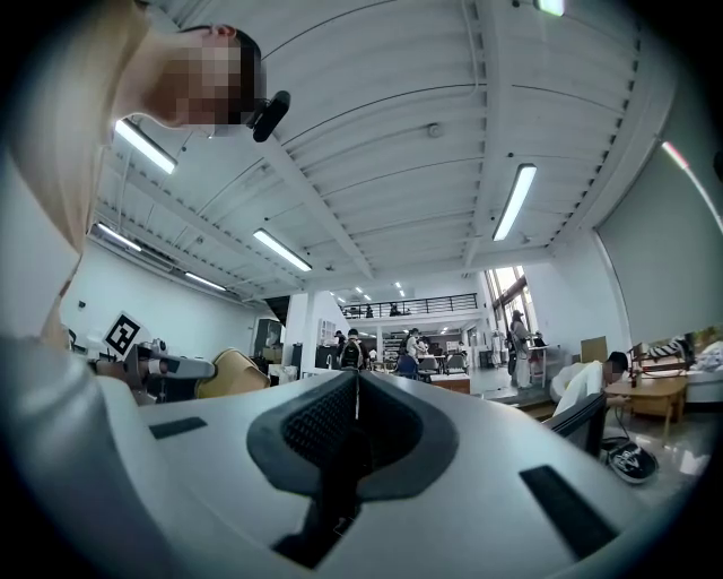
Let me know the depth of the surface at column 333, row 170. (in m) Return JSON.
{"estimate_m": 1.564}
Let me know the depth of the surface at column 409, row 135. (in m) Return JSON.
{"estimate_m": 1.192}
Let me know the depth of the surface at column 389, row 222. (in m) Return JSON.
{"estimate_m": 2.301}
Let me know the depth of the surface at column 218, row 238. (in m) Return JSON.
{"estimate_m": 2.342}
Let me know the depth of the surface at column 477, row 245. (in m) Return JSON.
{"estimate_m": 2.326}
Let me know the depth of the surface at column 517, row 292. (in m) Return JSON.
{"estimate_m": 3.479}
